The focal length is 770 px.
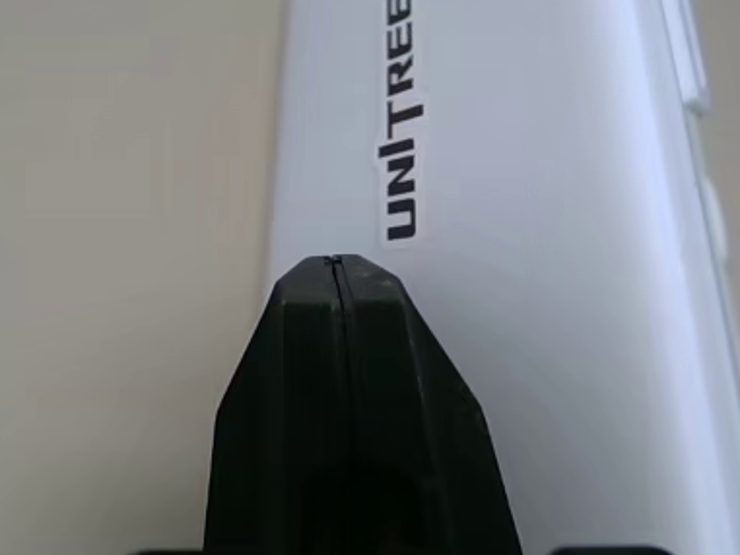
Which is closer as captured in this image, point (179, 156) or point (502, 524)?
point (502, 524)

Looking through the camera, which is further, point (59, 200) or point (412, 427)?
point (59, 200)

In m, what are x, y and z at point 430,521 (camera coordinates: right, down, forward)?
(0.005, 0.022, 0.073)

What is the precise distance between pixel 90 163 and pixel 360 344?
13.7cm

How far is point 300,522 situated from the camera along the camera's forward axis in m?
0.07

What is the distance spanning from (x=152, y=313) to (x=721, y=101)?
152 millimetres

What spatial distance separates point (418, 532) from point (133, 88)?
0.570 feet

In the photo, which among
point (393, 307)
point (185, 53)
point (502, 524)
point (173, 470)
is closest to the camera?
point (502, 524)

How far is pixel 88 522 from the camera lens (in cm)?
16.1

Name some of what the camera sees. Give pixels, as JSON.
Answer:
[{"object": "tilted lid", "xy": [527, 292]}]

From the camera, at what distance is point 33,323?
0.593 feet

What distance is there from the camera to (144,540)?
16.0 centimetres

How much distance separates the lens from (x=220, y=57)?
21.5 centimetres

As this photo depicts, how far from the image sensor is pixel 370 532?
7.7cm

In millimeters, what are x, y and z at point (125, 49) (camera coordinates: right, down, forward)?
(-72, -68, 217)

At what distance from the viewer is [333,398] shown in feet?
0.28

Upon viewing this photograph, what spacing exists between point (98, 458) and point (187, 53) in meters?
0.12

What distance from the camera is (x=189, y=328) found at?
178mm
